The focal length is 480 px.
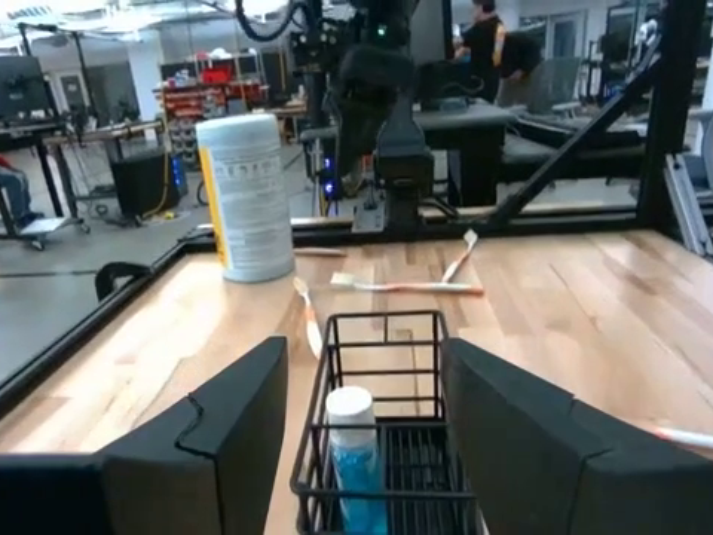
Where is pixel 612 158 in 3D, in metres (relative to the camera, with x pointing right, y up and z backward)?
(0.372, 0.159, -0.729)

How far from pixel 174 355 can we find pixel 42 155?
3691 millimetres

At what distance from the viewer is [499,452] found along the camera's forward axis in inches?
3.15

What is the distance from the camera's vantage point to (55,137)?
11.239 ft

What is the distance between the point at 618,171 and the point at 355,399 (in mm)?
666

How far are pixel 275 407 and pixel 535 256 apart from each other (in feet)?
1.955

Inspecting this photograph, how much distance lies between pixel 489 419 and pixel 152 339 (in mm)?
494

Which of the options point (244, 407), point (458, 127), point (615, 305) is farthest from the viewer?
point (458, 127)

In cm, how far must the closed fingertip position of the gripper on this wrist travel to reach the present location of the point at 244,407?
4.4

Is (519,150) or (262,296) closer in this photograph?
(262,296)

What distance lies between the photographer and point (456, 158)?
960 millimetres

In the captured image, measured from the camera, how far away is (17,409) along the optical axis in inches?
16.05

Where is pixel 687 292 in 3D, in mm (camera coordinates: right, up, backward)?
(341, -26, -520)

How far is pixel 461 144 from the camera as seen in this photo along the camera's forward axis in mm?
949

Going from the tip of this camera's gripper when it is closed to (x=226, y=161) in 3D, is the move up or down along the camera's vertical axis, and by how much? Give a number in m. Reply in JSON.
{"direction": "up", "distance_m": 0.148}

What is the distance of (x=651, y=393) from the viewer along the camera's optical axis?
0.383 meters

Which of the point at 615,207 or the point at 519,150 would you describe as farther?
the point at 519,150

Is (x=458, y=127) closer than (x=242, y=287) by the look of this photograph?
No

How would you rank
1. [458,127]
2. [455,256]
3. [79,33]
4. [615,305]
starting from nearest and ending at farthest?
[615,305]
[455,256]
[458,127]
[79,33]

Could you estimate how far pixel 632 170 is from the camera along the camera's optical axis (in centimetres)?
73.9

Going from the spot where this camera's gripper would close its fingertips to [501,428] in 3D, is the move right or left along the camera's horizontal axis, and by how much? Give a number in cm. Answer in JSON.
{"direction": "right", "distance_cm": 2.1}

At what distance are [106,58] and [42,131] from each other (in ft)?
3.355

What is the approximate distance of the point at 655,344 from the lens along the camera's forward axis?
442 millimetres

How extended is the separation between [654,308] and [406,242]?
1.047 ft

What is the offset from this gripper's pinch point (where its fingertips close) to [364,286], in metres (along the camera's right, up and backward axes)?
(0.007, -0.003, -0.474)

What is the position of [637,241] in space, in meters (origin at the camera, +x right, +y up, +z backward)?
(0.365, 0.034, -0.652)

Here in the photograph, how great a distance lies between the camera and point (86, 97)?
3.925 meters
